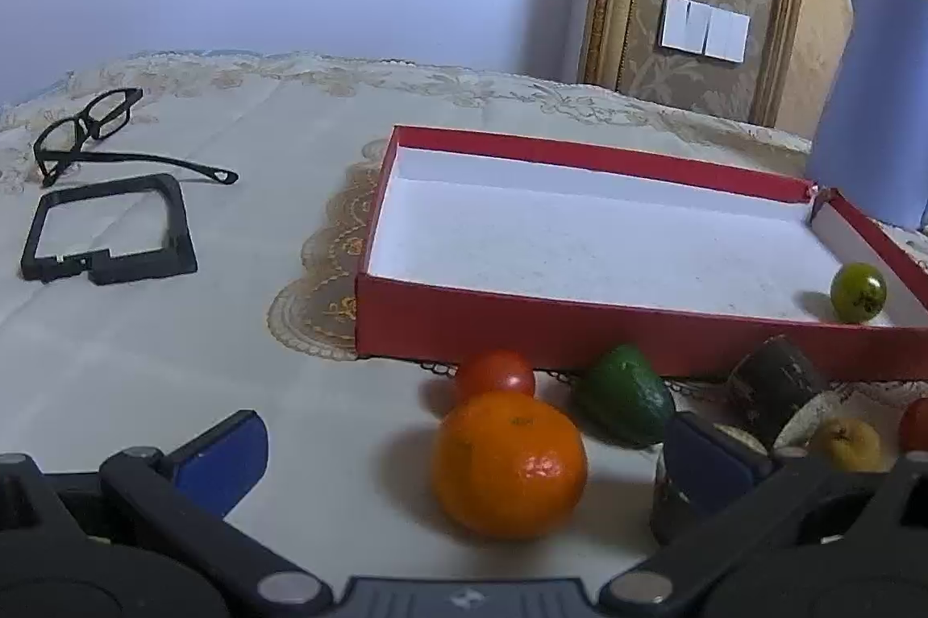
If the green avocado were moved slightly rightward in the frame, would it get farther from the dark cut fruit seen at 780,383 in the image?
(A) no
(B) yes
A
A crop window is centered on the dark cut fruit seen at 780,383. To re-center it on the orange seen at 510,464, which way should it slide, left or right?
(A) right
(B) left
B
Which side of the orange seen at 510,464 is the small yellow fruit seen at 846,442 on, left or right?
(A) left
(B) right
B
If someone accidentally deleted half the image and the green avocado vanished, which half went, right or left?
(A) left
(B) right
B
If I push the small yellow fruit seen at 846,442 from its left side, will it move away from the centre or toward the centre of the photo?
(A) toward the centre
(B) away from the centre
B
